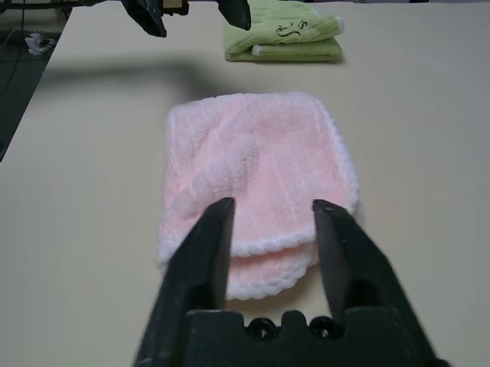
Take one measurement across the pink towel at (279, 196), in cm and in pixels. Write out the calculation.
Real size: about 13.9 cm
Edge pixels: (163, 190), (357, 200)
Size in the image = sqrt((357 - 163)^2 + (200 - 190)^2) = 194 px
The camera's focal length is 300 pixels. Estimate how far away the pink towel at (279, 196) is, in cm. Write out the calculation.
Depth = focal length * real size / size in the image = 300 * 13.9 / 194 = 21.5 cm
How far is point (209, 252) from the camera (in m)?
0.090
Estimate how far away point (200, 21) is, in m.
0.542
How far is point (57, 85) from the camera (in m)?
0.355
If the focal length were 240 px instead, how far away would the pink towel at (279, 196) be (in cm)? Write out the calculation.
Depth = focal length * real size / size in the image = 240 * 13.9 / 194 = 17.2 cm
